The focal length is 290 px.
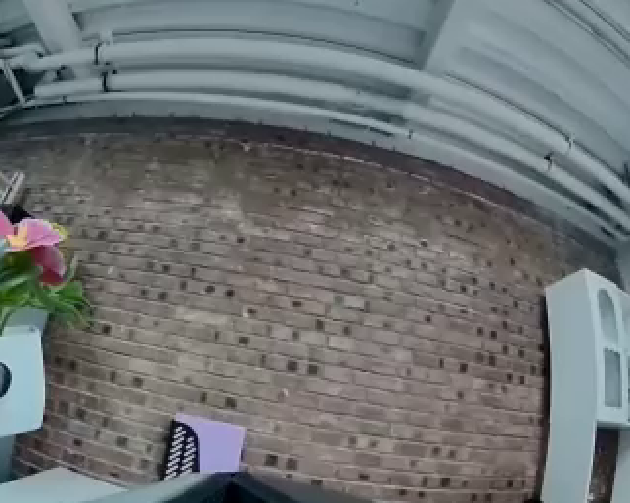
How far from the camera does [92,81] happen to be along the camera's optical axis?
4.054 feet

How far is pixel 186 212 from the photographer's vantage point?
1251 millimetres

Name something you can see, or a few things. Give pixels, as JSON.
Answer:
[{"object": "flower pot", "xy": [6, 343]}]

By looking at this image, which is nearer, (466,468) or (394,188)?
(466,468)

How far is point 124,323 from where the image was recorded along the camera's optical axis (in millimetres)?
957

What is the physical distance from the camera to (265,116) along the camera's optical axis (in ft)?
5.366

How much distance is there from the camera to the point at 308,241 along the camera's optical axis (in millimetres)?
1308

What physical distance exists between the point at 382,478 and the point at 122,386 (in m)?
1.054

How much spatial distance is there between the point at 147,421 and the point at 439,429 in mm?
1147

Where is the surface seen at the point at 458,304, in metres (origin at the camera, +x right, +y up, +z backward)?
(0.665, -0.216, -1.354)

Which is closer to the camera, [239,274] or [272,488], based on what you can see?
[272,488]

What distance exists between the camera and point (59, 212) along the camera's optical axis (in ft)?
3.678

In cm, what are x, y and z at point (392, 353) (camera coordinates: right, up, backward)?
(32.2, -39.2, -116.3)

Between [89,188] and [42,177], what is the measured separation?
35.8 cm

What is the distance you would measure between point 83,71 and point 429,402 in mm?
2278

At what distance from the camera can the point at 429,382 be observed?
1146 mm

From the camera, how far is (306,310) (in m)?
1.158

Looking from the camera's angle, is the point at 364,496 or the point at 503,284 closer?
the point at 364,496
